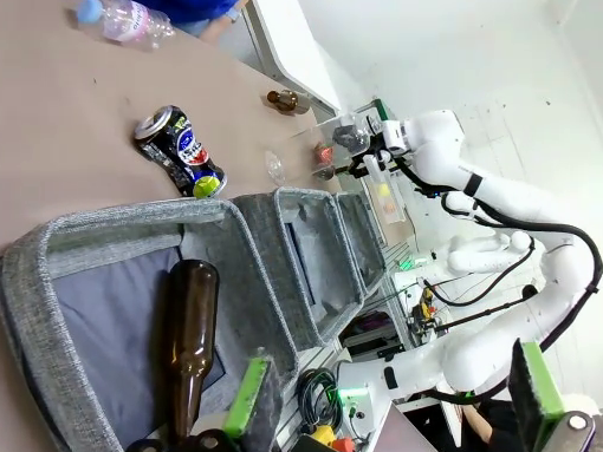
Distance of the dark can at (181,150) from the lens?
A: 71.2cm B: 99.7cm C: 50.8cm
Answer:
C
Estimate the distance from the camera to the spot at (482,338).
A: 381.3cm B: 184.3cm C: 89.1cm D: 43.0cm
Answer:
C
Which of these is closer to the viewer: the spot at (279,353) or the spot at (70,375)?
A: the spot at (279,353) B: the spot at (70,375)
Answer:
B
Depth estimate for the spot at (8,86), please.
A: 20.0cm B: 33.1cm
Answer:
B
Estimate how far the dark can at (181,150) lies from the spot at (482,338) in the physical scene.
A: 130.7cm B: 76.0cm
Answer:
B
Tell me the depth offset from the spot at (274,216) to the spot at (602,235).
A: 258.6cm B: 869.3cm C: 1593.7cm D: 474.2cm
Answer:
A
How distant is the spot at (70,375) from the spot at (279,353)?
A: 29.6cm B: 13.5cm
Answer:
A
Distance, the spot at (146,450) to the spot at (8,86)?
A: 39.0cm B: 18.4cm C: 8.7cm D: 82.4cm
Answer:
A
